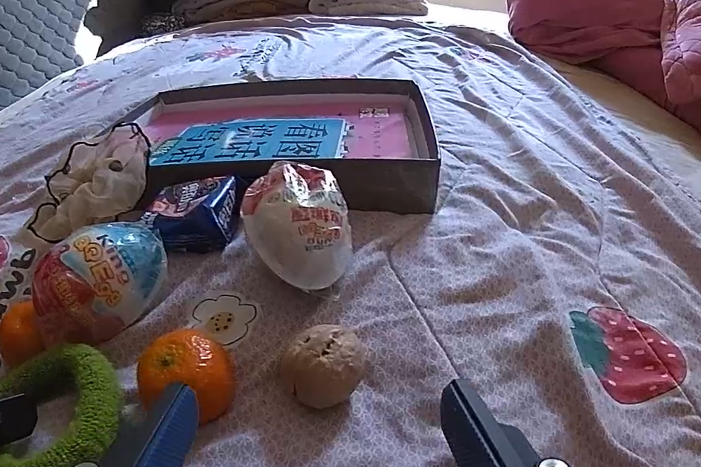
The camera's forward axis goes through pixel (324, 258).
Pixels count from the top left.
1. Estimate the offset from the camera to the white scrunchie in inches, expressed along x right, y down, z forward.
(-5.1, -2.1, 8.3)
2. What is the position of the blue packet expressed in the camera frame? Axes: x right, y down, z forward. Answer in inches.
(-2.7, -1.4, 8.5)
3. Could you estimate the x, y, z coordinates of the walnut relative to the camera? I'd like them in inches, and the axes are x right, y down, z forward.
(0.0, 1.3, 6.0)
